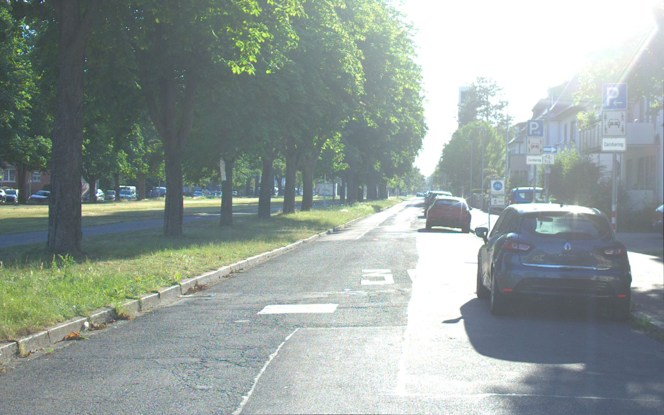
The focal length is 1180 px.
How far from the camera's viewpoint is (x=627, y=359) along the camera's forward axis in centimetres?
1208

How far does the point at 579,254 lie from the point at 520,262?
28.8 inches

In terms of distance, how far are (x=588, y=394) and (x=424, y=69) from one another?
162 feet

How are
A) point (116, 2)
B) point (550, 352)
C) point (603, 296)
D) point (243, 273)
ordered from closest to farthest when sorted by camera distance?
point (550, 352), point (603, 296), point (116, 2), point (243, 273)

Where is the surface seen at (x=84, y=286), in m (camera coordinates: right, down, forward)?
(-3.69, 1.25, 17.84)

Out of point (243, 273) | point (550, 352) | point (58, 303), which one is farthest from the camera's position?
point (243, 273)

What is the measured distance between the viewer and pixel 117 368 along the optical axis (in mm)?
11495

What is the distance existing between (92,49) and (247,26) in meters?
5.62

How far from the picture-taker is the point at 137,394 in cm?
976

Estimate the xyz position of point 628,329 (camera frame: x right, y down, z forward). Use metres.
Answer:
(3.76, 1.58, 14.89)

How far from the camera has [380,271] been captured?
2557 cm

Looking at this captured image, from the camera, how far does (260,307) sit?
17.9 meters

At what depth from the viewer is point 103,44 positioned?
25.3m

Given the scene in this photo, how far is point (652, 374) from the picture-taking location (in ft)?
36.8

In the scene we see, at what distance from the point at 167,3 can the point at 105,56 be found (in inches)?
68.6

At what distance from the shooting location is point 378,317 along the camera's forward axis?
15965mm

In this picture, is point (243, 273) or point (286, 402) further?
point (243, 273)

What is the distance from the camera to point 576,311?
14830 millimetres

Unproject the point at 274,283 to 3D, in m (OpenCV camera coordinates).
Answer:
(-1.06, 1.54, 22.85)

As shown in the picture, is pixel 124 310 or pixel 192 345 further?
pixel 124 310

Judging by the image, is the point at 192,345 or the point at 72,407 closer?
the point at 72,407

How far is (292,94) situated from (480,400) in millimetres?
30689

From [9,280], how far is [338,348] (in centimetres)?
812
